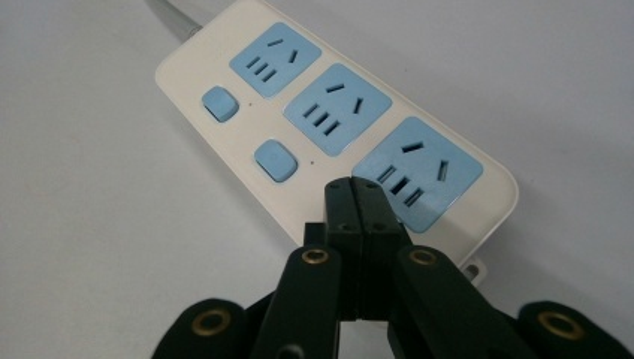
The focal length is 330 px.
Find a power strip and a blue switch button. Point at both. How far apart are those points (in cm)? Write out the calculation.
Power strip: at (304, 123), depth ≈ 13.3 cm
Blue switch button: at (274, 157), depth ≈ 12.9 cm
Gap in the image plane ≈ 1.8 cm
Depth gap = 13.3 − 12.9 = 0.4 cm
Total distance = √(gap in the image plane² + depth gap²) = √(1.8² + 0.4²) = 1.8 cm
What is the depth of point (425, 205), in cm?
11.1
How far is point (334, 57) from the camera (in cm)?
14.3
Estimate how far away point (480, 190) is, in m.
0.11
